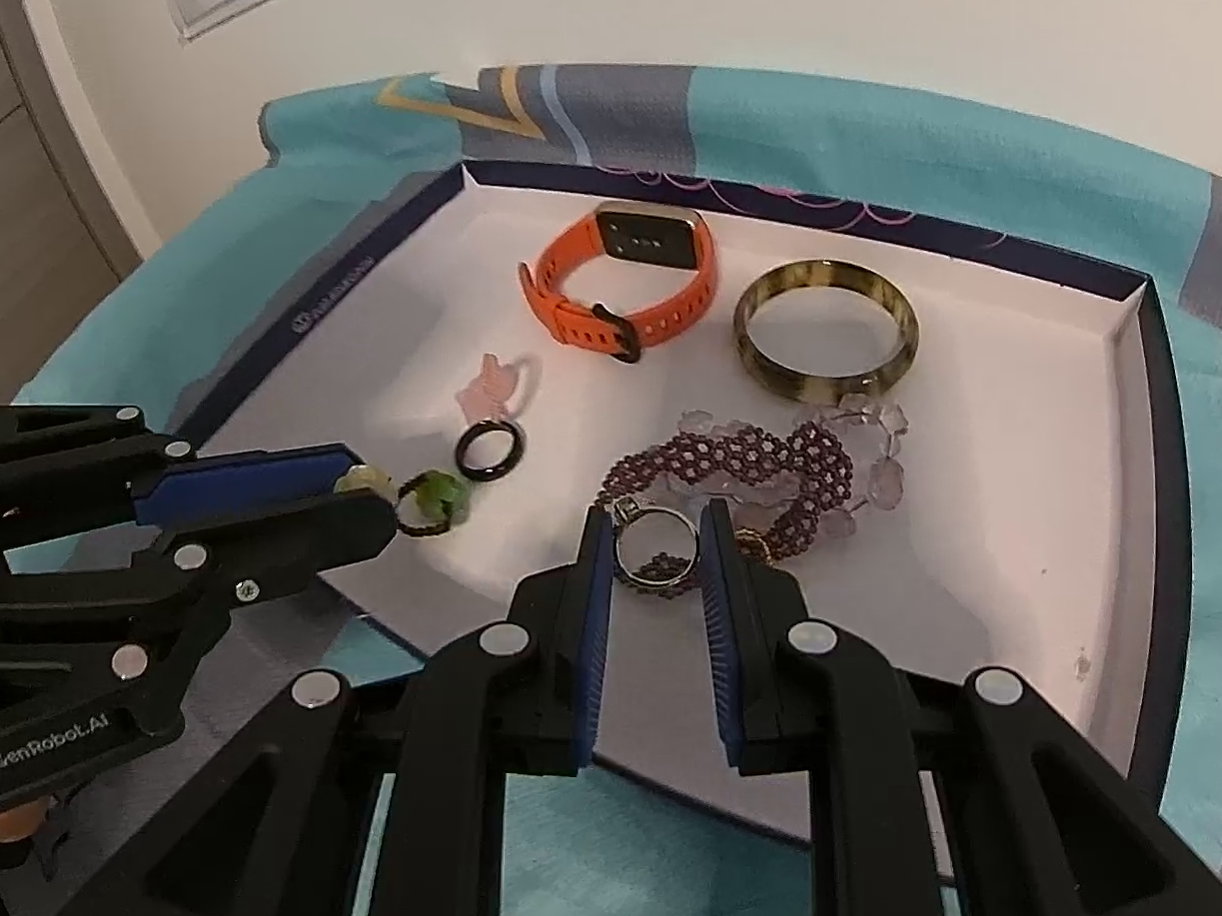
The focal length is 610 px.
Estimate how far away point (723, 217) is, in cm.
22.9
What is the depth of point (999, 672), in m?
0.066
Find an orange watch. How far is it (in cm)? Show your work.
Location: (645, 234)
Endpoints: (549, 331), (705, 224)
Size in the image = √((705 − 549)² + (331 − 224)²) = 189 px
Actual size ≈ 6.7 cm
Depth = focal length × actual size ÷ size in the image = 610 × 6.7 ÷ 189 = 21.6 cm
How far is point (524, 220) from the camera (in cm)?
27.3
